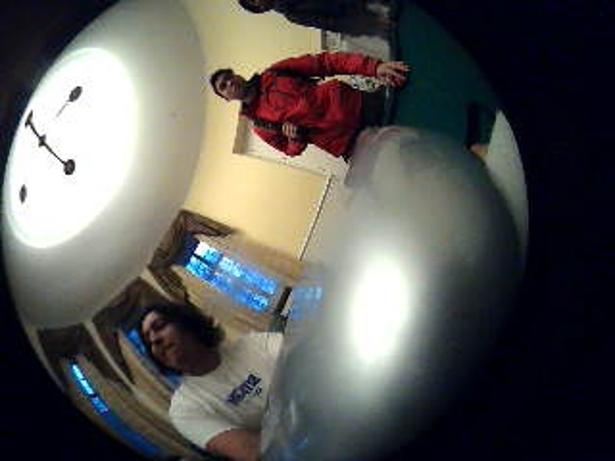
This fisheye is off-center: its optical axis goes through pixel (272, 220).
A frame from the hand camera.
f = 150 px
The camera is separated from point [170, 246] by two hundred fifty-two centimetres.
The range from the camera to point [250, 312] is one hundred ninety-six centimetres.
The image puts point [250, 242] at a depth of two hundred fifty-four centimetres.
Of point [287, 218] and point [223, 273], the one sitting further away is point [223, 273].
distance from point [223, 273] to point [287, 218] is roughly one hundred seventy-nine centimetres
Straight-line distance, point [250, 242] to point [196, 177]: one hundred eighty-two centimetres.
